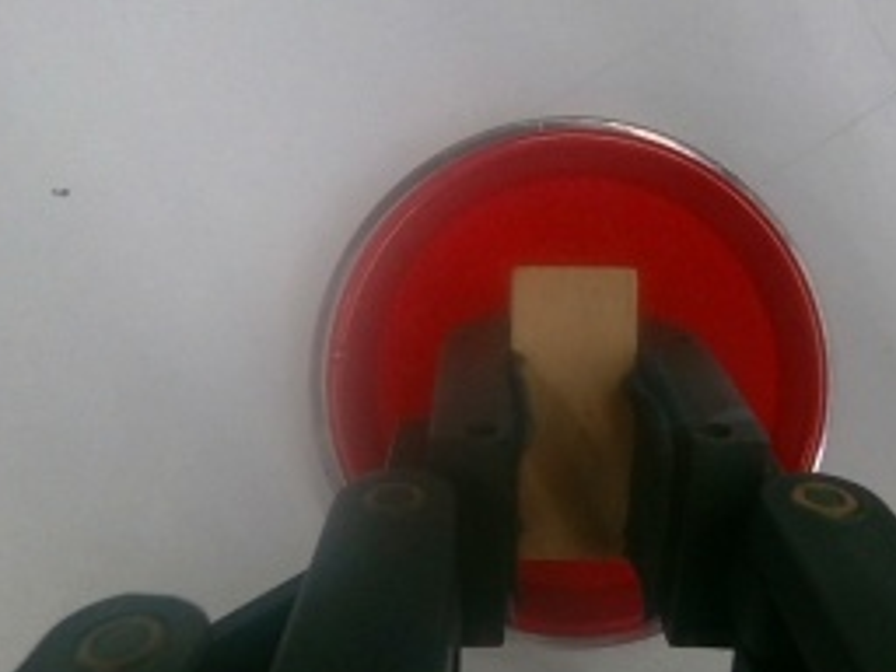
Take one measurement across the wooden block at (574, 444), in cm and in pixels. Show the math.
Physical size ~ 3.5 cm
Edges: (574, 267), (574, 558)
Apparent size = 558 - 267 = 291 px
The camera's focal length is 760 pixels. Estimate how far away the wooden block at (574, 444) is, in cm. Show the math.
Depth = focal length * physical size / apparent size = 760 * 3.5 / 291 = 9.1 cm
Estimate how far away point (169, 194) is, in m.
0.122
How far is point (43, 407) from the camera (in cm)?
12.0
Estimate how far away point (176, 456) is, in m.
0.122
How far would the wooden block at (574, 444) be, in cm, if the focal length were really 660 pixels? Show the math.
Depth = focal length * physical size / apparent size = 660 * 3.5 / 291 = 7.9 cm
